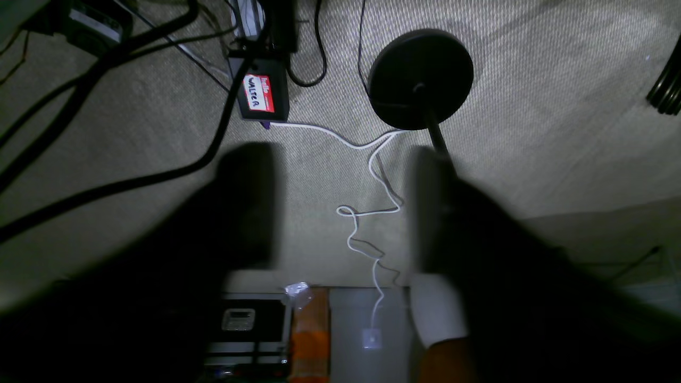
**Question:** Hey, how wide's the labelled black box? (in centimeters) Number only.
**Answer:** 9.6

**Question:** Depth estimate for the labelled black box, please. (in centimeters) Number only.
**Answer:** 58.1

